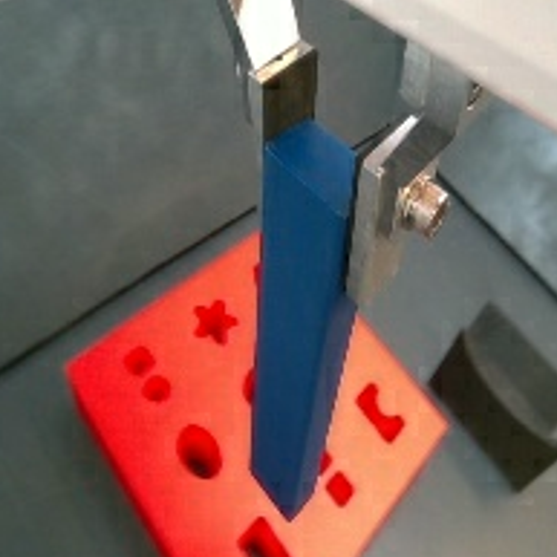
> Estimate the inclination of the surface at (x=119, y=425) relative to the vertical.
89 degrees.
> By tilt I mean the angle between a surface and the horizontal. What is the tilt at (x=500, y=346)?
57 degrees.
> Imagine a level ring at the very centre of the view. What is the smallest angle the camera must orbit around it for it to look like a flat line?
47 degrees.
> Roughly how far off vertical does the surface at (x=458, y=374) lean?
0 degrees.
